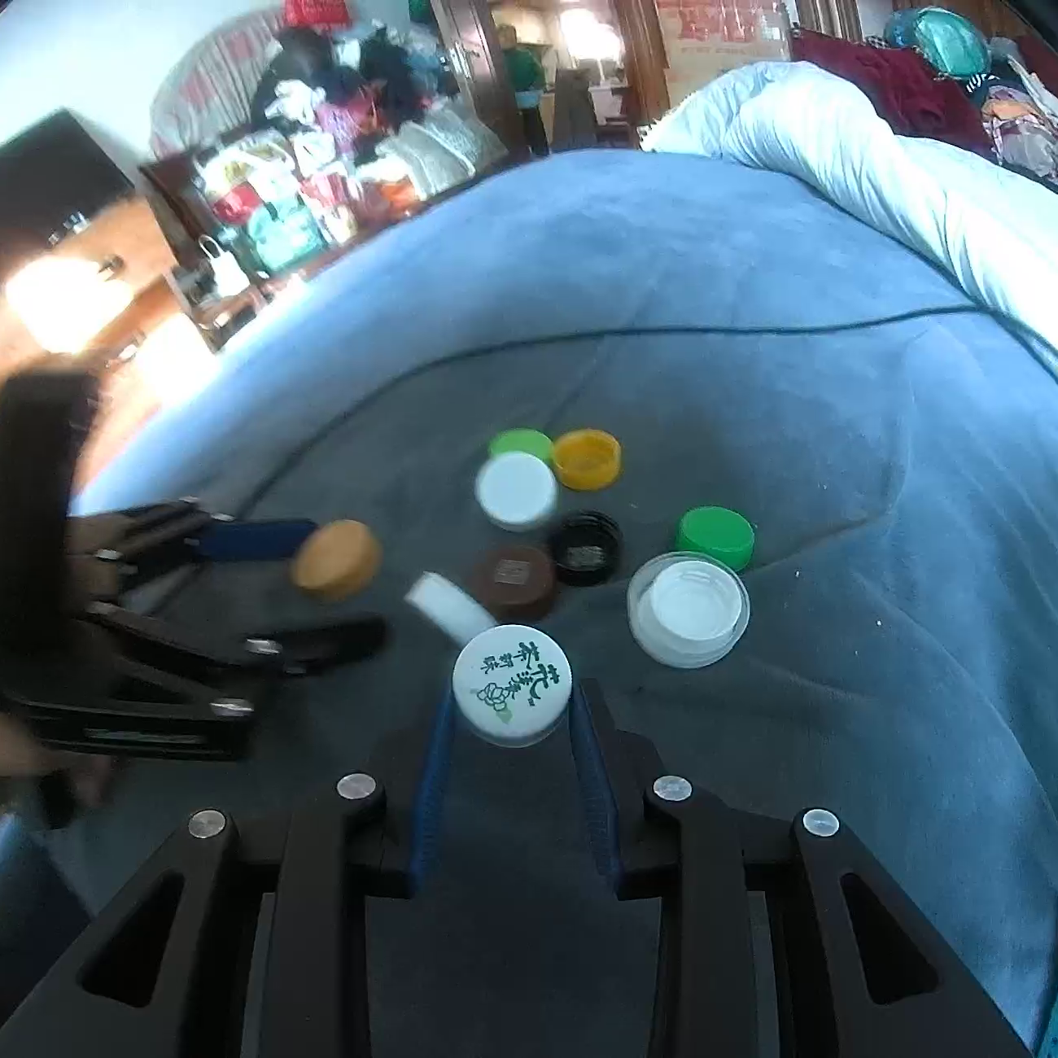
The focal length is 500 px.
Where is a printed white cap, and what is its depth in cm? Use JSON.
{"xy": [512, 686], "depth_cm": 11.6}
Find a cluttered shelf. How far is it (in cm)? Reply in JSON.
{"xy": [287, 194], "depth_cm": 97.2}
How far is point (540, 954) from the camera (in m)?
0.112
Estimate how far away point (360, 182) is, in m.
1.074
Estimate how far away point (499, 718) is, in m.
0.111
